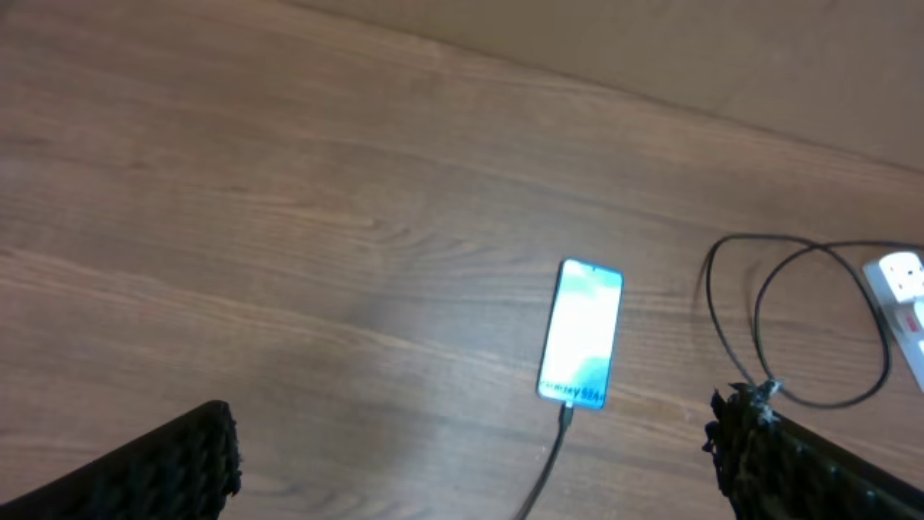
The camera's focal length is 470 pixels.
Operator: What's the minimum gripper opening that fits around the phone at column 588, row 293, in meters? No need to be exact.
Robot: About 0.08m.
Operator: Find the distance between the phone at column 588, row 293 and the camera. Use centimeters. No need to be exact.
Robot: That's 54cm.
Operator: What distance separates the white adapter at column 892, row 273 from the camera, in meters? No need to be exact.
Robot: It's about 0.57m away.
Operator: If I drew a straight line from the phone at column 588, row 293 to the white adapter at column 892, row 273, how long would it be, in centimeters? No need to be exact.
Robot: Around 39cm, point to point.
